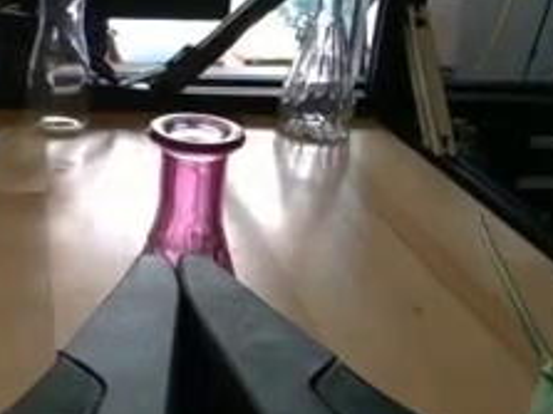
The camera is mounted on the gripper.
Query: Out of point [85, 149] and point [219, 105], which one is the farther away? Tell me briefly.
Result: Point [219, 105], it's more distant.
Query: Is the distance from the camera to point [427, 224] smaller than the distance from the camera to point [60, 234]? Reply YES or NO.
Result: NO
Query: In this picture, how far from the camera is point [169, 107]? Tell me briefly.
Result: That's 0.786 m.
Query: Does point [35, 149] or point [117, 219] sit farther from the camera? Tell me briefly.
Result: I'd go with point [35, 149].
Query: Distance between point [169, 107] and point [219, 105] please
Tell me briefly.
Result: Close to 0.049 m.
